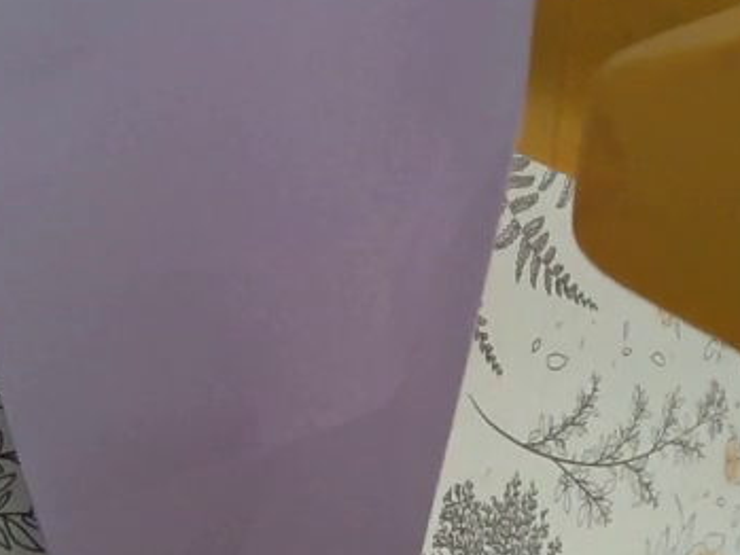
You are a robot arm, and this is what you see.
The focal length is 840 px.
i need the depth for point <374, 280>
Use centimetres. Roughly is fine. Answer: 11 cm
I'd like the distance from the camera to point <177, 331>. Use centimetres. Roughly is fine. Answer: 11 cm
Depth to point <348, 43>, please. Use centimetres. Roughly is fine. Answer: 11 cm
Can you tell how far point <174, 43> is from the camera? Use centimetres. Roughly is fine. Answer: 11 cm
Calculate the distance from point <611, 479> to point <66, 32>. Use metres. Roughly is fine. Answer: 0.16 m
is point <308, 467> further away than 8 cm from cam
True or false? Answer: true
